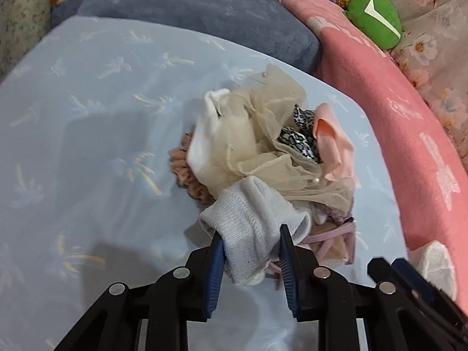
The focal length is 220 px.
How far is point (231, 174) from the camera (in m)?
0.152
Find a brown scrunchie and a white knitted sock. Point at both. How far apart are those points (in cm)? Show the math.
Brown scrunchie: at (197, 191), depth: about 18.5 cm
White knitted sock: at (249, 212), depth: about 11.5 cm
Offset across the image: about 4.6 cm
Depth offset = 18.5 - 11.5 = 7.0 cm
Total distance = sqrt(offset across the image^2 + depth offset^2) = sqrt(4.6^2 + 7.0^2) = 8.4 cm
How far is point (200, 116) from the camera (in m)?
0.179
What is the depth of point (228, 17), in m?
0.426
